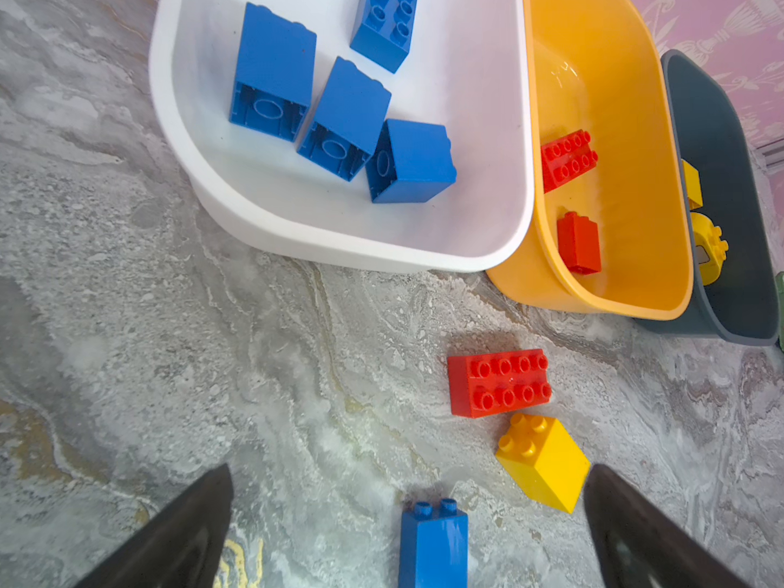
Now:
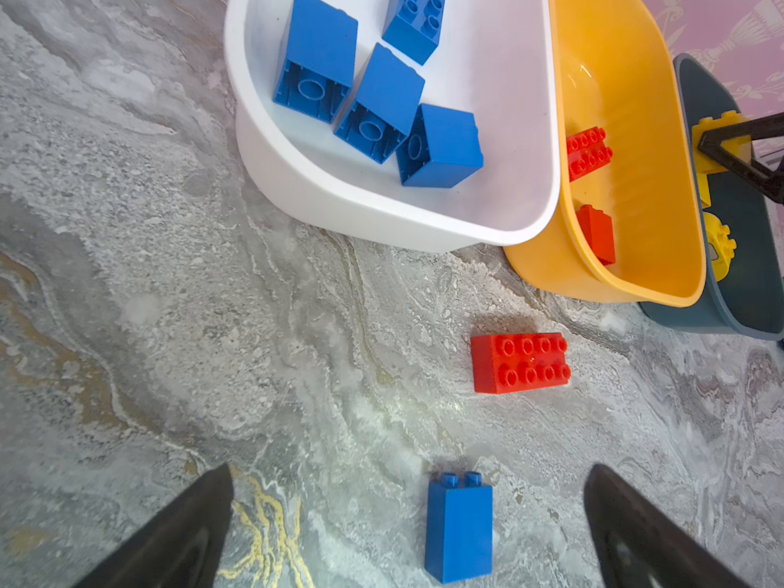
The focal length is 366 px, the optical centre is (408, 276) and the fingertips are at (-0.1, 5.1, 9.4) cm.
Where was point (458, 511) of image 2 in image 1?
[431, 541]
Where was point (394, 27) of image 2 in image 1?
[361, 35]
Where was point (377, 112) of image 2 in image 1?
[338, 132]
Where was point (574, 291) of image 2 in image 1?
[556, 305]
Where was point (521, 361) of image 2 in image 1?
[498, 382]
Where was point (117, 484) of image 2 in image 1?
[60, 540]
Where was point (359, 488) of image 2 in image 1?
[327, 523]
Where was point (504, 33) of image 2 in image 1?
[480, 37]
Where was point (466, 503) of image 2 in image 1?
[440, 532]
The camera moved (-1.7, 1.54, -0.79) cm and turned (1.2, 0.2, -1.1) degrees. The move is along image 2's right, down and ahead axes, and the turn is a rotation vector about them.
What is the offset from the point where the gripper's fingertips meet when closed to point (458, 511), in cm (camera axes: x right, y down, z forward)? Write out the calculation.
Match in image 1: (431, 541)
Lens distortion: small
Without the rotation = (431, 541) rotated by (-1.2, -0.2, 1.1) degrees = (425, 553)
Shift in y = 553 - 511 = 42 px
Pixels from centre = 553 - 276 = 277 px
Depth = (focal length · move down - pixels from centre · move ahead) / shift = (366 · 1.54 - 277 · (-0.79)) / 42 = (563.64 - (-218.83)) / 42 = 782.47 / 42 = 18.6 cm
Right of the camera ≈ 2.6 cm
Down from the camera ≈ 11.2 cm
From the fingertips = (right, down, depth) - fingertips = (2.6, 11.2, 18.6) - (-0.1, 5.1, 9.4) = (2.7, 6.1, 9.2) cm
Between the fingers? no
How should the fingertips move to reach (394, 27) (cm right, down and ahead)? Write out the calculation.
Match in image 1: (361, 35)
Lens distortion: small
Without the rotation = (361, 35) rotated by (-1.2, -0.2, 1.1) degrees = (365, 45)
Shift in x = 365 - 394 = -29 px
Pixels from centre = 365 - 408 = -43 px
Depth = (focal length · move right - pixels from centre · move ahead) / shift = (366 · (-1.7) - (-43) · (-0.79)) / (-29) = (-622.2 - 33.97) / (-29) = -656.17 / (-29) = 22.6 cm
Right of the camera ≈ -0.8 cm
Down from the camera ≈ -14.4 cm
From the fingertips = (right, down, depth) - fingertips = (-0.8, -14.4, 22.6) - (-0.1, 5.1, 9.4) = (-0.7, -19.5, 13.2) cm
Between the fingers? no
